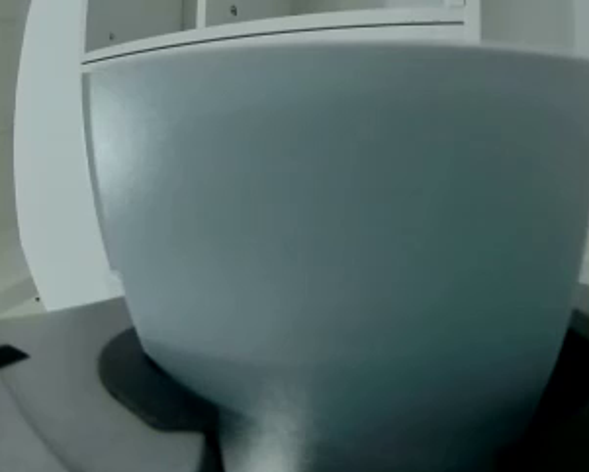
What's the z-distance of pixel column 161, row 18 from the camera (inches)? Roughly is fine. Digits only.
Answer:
21
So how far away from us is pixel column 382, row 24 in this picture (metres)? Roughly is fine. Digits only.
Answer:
0.22
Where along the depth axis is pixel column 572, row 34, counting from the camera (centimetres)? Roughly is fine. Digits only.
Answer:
27
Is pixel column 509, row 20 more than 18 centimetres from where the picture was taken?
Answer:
Yes
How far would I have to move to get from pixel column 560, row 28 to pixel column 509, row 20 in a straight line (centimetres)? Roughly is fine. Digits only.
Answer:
10
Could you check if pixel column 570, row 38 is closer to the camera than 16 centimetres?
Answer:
No
